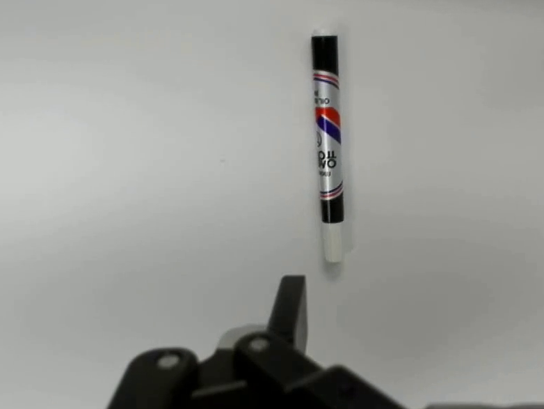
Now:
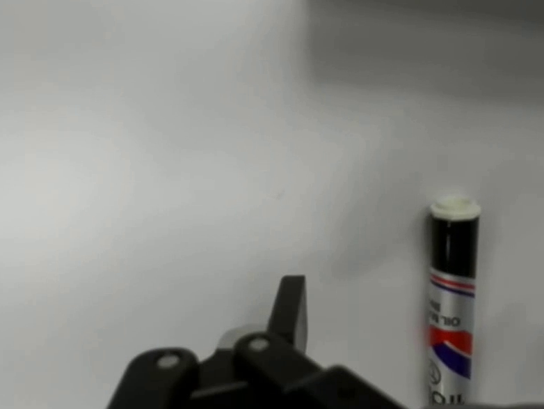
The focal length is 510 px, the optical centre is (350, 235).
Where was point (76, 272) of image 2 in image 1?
[107, 75]
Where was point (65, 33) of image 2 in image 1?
out of view
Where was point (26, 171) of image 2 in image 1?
[80, 8]
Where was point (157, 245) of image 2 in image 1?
[154, 58]
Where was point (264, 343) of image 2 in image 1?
on the gripper
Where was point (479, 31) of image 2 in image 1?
out of view
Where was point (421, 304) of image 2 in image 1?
[311, 100]
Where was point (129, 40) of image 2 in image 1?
out of view
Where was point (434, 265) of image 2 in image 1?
[314, 67]
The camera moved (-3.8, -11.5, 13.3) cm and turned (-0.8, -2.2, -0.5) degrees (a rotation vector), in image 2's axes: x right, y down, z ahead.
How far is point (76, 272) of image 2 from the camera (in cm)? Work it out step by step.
Match in image 1: (107, 75)
Lens distortion: small
Without the rotation = (107, 75) rotated by (0.8, 2.2, 0.5) degrees = (131, 68)
Parallax in y = 68 - 272 = -204 px
Pixels from centre = 68 - 235 = -167 px
Depth = (focal length · move down - pixels from centre · move ahead) / parallax = (510 · (-11.5) - (-167) · 13.3) / (-204) = (-5865 - (-2221.1)) / (-204) = -3643.9 / (-204) = 17.9 cm
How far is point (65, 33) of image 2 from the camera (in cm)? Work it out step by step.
Match in image 1: out of view, so can't triangulate
Estimated depth ≈ 15.3 cm
